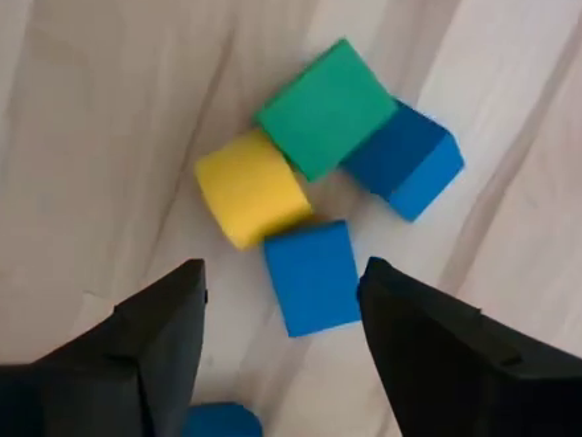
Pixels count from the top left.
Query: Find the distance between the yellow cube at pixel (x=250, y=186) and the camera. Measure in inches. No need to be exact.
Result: 6
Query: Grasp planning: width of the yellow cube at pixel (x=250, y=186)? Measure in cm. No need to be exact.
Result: 3
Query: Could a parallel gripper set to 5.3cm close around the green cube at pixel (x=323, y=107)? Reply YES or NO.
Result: YES
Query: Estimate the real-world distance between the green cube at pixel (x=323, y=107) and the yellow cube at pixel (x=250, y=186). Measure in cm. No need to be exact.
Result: 4
